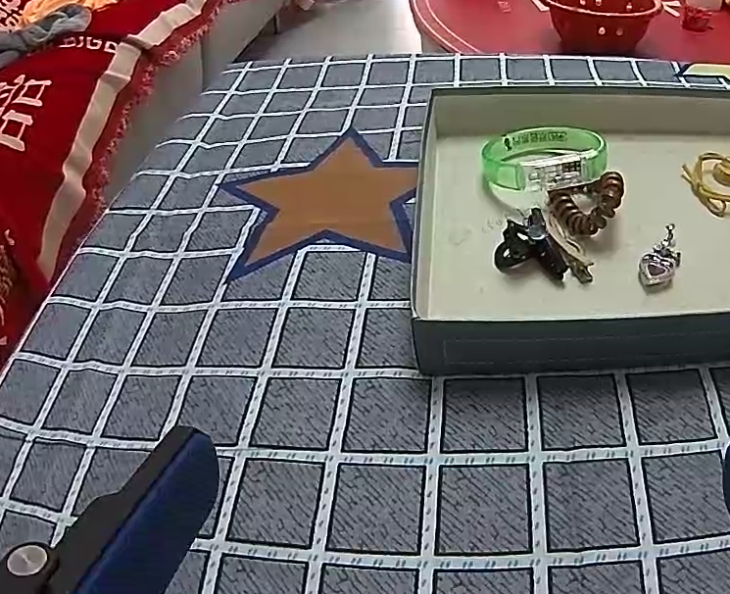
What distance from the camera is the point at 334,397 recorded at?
25.6 centimetres

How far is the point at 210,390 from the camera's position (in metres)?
0.27

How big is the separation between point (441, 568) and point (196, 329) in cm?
17.0

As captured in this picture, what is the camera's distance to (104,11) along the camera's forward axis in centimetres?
117.8

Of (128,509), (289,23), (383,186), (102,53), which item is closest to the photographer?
(128,509)

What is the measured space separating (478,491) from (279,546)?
0.251ft

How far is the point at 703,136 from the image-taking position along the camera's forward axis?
0.36m

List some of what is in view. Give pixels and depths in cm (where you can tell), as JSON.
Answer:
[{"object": "brown bead bracelet", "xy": [589, 206]}, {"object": "shallow grey-green tray", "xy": [687, 348], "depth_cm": 22.7}, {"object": "silver pendant", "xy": [659, 260], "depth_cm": 27.3}, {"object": "red round table", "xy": [494, 16], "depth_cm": 91.5}, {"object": "gold hair tie", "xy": [723, 178]}, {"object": "green bangle", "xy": [542, 162]}]

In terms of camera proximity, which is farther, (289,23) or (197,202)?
(289,23)

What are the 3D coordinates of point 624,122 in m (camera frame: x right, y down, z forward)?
(0.173, -0.118, 0.368)

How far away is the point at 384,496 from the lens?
21.9cm

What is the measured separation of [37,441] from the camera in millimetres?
259

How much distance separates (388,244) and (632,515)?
7.43 inches

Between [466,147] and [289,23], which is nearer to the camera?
[466,147]

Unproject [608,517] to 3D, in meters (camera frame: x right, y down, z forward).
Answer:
(0.085, 0.081, 0.196)

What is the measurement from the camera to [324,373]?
0.872 ft

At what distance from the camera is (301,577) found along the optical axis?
0.20 m

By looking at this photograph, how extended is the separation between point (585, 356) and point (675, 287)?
73 mm
